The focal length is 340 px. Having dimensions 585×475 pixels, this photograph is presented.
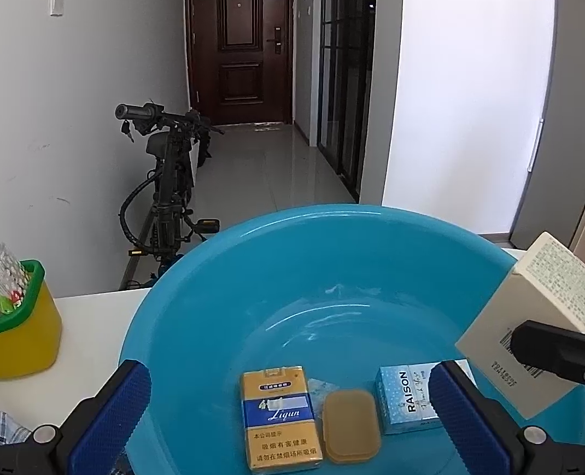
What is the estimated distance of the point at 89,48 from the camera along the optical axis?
1.03 meters

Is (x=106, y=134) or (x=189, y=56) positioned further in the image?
(x=189, y=56)

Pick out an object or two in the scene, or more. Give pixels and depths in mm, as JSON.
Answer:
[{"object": "blue basin", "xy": [182, 334], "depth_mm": 236}, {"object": "yellow bin", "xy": [12, 339], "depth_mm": 228}]

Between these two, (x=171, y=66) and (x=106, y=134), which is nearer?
(x=106, y=134)

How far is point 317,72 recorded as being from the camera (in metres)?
2.88

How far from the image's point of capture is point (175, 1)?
2.52 metres

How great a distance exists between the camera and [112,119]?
1.36m

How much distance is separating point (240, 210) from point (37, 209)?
146.6cm

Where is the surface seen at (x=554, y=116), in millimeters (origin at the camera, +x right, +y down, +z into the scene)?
(1393, -685, 1310)

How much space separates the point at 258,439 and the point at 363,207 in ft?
0.81

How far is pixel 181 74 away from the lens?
10.334 feet

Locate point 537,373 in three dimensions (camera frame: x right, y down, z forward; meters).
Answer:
(0.108, 0.057, 0.109)

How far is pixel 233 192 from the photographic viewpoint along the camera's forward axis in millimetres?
2407

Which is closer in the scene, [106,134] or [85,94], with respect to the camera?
[85,94]

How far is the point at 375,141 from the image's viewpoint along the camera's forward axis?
159.2 centimetres

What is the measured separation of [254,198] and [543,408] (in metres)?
2.28

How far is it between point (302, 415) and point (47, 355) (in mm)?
270

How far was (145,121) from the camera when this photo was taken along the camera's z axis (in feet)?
2.38
